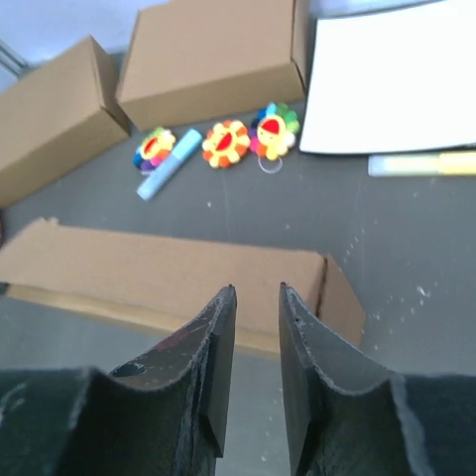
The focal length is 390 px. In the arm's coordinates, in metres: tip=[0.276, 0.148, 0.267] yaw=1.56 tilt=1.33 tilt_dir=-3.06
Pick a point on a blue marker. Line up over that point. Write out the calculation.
Blue marker: at (190, 141)
Where the gripper would land: (351, 371)
Error right in the picture ≈ -0.184 m
Error up in the picture ≈ 0.302 m
Picture right, in the arm's axes = (cos(yaw), sin(yaw)) = (cos(1.56), sin(1.56)) = (0.011, 1.000)
Picture up, in the arm's axes = (-sin(yaw), cos(yaw)) = (-1.000, 0.011)
Move = error right × picture right + error up × picture up = -0.184 × (0.011, 1.000) + 0.302 × (-1.000, 0.011) = (-0.304, -0.181) m
Goal = tip + move = (0.276, 0.148) + (-0.304, -0.181) = (-0.028, -0.033) m
Distance to move = √((-0.304)² + (-0.181)²) = 0.354 m
Lined up to begin with (within 0.02 m)? 0.354 ≥ 0.02, so no
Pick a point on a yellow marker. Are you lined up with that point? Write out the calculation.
Yellow marker: at (472, 163)
Where the gripper would land: (351, 371)
Error right in the picture ≈ 0.142 m
Error up in the picture ≈ 0.190 m
Picture right, in the arm's axes = (cos(yaw), sin(yaw)) = (cos(1.56), sin(1.56)) = (0.011, 1.000)
Picture up, in the arm's axes = (-sin(yaw), cos(yaw)) = (-1.000, 0.011)
Move = error right × picture right + error up × picture up = 0.142 × (0.011, 1.000) + 0.190 × (-1.000, 0.011) = (-0.188, 0.144) m
Goal = tip + move = (0.276, 0.148) + (-0.188, 0.144) = (0.088, 0.292) m
Distance to move = √((-0.188)² + 0.144²) = 0.237 m
Lined up (within 0.02 m)? 0.237 ≥ 0.02, so no
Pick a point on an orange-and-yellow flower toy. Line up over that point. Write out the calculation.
Orange-and-yellow flower toy: at (225, 144)
Where the gripper would land: (351, 371)
Error right in the picture ≈ -0.130 m
Error up in the picture ≈ 0.281 m
Picture right, in the arm's axes = (cos(yaw), sin(yaw)) = (cos(1.56), sin(1.56)) = (0.011, 1.000)
Picture up, in the arm's axes = (-sin(yaw), cos(yaw)) = (-1.000, 0.011)
Move = error right × picture right + error up × picture up = -0.130 × (0.011, 1.000) + 0.281 × (-1.000, 0.011) = (-0.282, -0.127) m
Goal = tip + move = (0.276, 0.148) + (-0.282, -0.127) = (-0.006, 0.021) m
Distance to move = √((-0.282)² + (-0.127)²) = 0.309 m
Lined up to begin with (within 0.02 m)? 0.309 ≥ 0.02, so no
